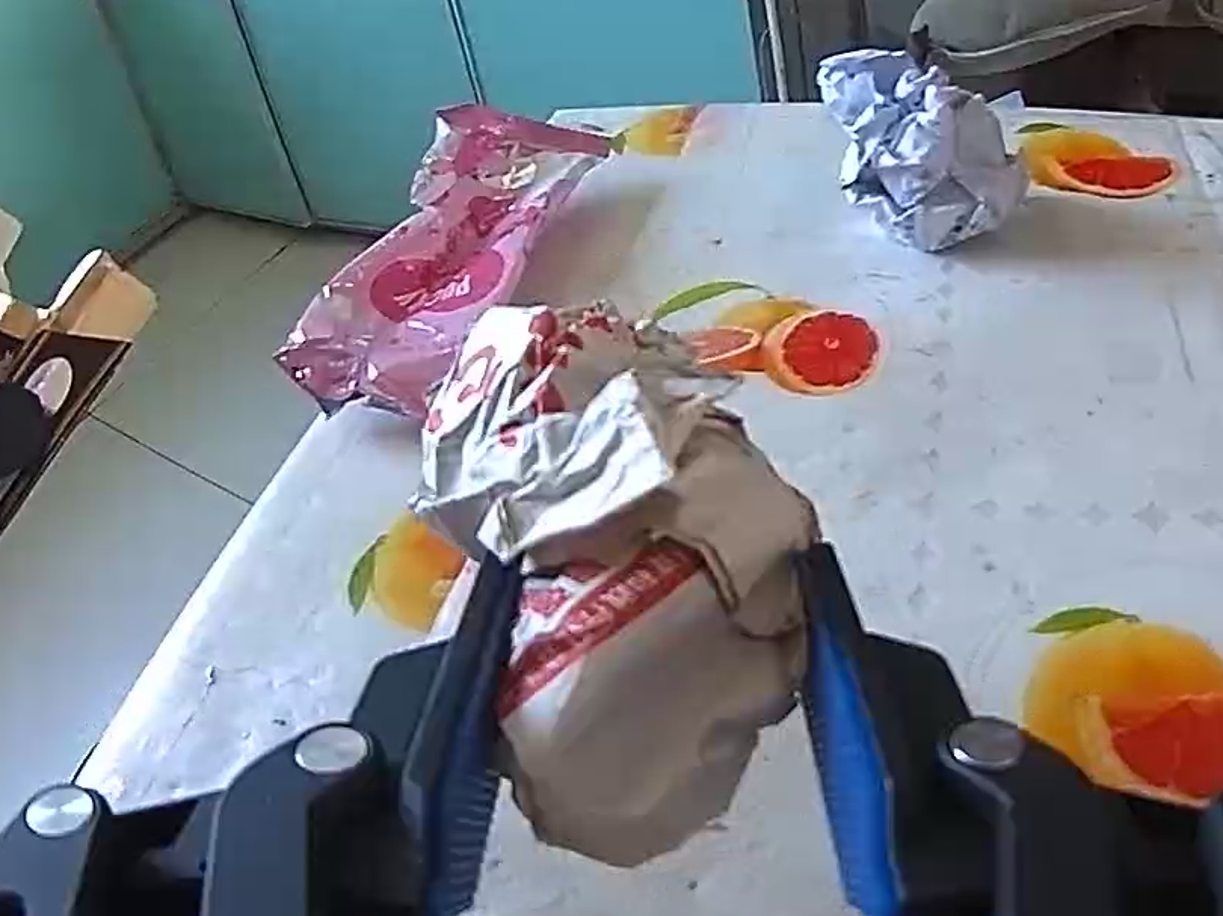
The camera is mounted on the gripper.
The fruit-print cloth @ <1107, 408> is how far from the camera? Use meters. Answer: about 0.249 meters
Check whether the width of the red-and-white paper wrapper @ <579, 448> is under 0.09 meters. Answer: yes
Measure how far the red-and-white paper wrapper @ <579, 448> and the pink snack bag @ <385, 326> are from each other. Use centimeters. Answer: about 21.3 centimeters
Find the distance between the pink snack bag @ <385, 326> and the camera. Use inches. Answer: about 12.2 inches
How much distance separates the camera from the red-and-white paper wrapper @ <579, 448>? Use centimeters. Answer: about 11.5 centimeters
